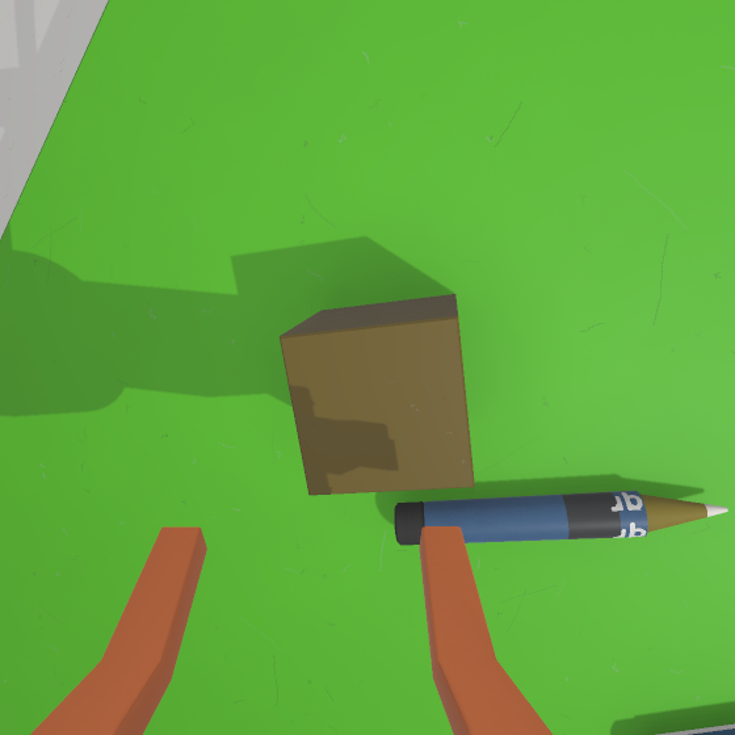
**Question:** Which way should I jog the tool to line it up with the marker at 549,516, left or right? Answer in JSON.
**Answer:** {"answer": "right"}

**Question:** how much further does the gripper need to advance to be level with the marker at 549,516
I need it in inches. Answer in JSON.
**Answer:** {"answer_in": 1.6}

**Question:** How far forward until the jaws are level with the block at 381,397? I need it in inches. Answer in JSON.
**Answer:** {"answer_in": 1.5}

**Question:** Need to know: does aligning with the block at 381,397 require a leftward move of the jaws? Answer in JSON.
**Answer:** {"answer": false}

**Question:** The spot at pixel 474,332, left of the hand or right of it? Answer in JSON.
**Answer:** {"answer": "right"}

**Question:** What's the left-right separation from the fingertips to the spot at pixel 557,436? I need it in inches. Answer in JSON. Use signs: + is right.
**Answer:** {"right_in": 3.2}

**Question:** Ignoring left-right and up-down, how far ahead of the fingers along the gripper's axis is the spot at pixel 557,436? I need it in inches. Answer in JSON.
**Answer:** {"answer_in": 2.5}

